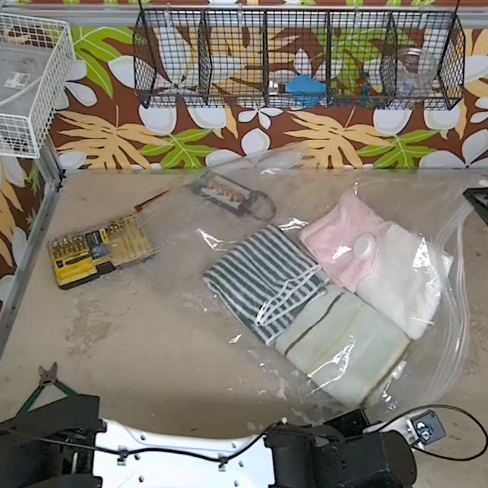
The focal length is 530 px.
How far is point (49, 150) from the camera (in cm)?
121.8
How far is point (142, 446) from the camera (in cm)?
46.1
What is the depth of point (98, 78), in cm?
107.6
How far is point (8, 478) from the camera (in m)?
0.450
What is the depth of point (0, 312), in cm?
105.7
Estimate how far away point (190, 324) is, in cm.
98.8
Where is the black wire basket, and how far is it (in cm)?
(204, 49), 98.5 cm
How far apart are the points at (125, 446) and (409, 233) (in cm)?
61.1
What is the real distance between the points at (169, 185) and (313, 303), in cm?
44.6
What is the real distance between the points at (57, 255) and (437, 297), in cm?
72.0
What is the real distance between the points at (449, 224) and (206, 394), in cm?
48.9
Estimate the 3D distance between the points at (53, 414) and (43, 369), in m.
0.538
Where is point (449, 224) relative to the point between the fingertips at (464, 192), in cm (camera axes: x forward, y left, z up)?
-2.4, 3.2, -5.1
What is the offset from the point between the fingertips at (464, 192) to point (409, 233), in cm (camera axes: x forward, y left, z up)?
7.6, 7.0, -6.7
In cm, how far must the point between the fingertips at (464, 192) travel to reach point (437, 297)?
17.4
